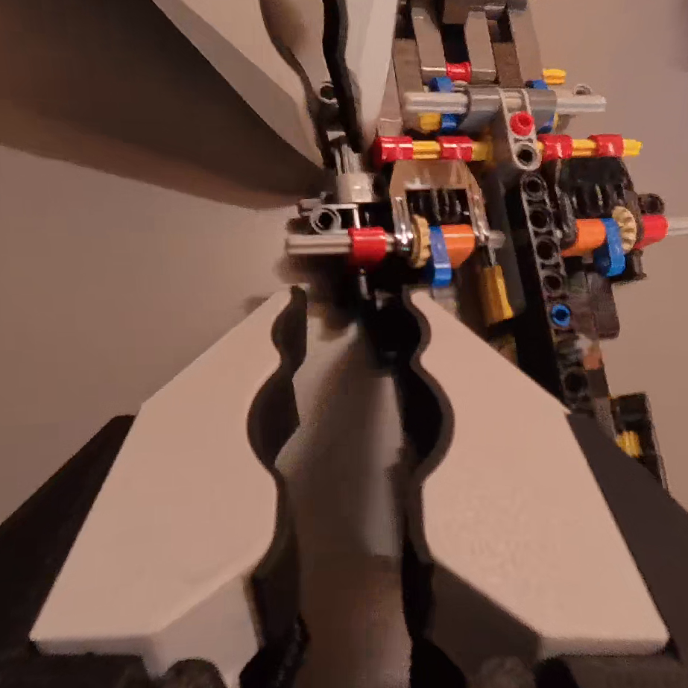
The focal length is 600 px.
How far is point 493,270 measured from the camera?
0.153 m

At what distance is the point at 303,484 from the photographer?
0.500 feet

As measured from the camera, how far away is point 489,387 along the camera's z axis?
99 mm

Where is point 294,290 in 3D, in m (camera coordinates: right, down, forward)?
(-0.012, -0.012, 0.138)

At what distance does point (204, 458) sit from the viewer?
0.279 feet

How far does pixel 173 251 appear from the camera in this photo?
0.514 feet

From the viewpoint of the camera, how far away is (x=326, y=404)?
0.158 meters

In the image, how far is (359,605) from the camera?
149mm

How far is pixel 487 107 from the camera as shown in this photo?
15.6 centimetres

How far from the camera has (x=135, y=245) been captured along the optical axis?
6.09 inches

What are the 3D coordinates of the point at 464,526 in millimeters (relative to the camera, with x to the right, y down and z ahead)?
(15, 23, 75)
